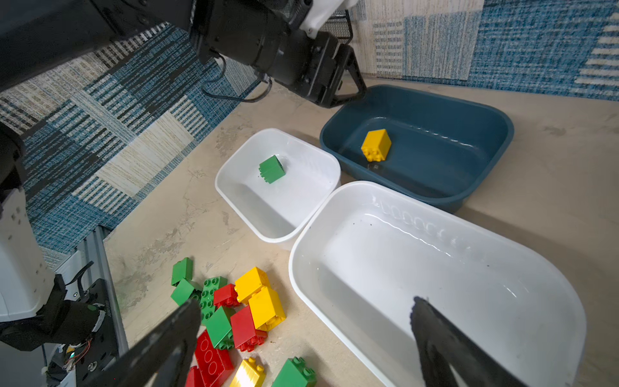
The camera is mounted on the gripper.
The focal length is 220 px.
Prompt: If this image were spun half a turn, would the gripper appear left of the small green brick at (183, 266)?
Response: Yes.

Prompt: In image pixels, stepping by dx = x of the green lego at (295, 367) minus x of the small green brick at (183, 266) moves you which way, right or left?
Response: Right.

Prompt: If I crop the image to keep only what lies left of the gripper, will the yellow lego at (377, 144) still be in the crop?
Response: No.

